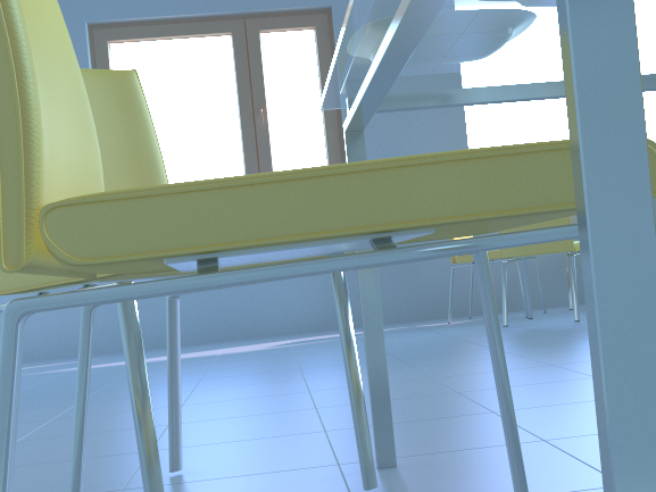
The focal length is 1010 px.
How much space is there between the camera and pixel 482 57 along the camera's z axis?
1.32 m

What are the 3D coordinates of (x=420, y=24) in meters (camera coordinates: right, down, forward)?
(0.09, -0.21, 0.95)

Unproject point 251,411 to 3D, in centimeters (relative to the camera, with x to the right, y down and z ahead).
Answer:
(-19, 41, 250)

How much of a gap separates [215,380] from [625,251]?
3138 millimetres

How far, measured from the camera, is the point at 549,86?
1.54 meters

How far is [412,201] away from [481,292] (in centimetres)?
40

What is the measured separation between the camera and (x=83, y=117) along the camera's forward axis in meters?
0.91

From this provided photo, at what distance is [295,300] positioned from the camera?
6125mm

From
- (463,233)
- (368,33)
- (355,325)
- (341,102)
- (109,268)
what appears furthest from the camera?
(355,325)

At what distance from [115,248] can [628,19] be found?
1.04ft

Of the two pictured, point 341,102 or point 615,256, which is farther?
point 341,102

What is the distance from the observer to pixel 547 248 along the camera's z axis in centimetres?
476

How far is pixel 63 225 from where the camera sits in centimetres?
60

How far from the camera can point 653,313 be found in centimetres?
45

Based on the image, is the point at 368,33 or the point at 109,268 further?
the point at 368,33

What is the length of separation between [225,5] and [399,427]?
15.1 ft

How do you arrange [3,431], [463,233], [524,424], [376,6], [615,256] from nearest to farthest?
[615,256] → [3,431] → [463,233] → [376,6] → [524,424]

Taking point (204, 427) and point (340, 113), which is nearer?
point (204, 427)

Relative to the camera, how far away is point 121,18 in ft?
20.1

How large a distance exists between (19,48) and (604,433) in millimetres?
403

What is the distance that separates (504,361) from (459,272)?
525 centimetres

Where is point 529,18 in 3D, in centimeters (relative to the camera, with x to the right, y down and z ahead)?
(23, -26, 113)

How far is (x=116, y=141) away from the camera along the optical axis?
5.47 ft
